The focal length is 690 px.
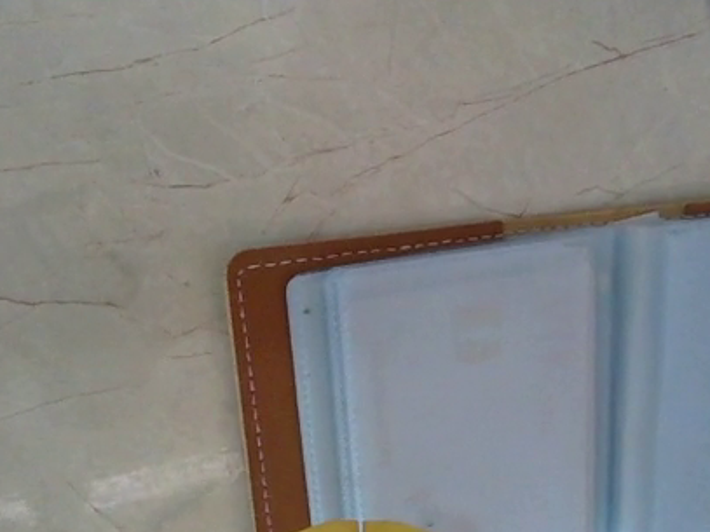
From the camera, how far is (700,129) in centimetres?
15.4

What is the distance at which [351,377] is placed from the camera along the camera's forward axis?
13.4 cm

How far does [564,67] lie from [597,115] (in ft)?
0.043

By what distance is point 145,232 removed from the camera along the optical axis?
12.9cm

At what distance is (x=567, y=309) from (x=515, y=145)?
0.117 ft

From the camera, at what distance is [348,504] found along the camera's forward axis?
0.139m

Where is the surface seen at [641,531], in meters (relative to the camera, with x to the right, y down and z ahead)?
(0.067, 0.062, 0.157)

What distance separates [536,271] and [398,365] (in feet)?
0.111

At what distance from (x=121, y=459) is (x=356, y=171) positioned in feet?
0.244

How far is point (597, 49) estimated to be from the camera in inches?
5.67

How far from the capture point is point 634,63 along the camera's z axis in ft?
0.481

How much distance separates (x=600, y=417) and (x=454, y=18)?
3.59 inches

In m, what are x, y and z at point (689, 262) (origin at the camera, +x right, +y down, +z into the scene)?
(0.073, -0.001, 0.148)

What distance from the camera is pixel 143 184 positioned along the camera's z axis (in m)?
0.127

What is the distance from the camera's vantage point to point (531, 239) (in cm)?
14.1

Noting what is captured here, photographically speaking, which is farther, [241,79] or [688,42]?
[688,42]

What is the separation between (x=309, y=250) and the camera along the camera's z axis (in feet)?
0.440

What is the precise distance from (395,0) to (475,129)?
30 mm

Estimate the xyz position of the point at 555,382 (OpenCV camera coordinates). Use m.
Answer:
(0.043, 0.025, 0.145)

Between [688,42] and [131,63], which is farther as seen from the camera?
[688,42]
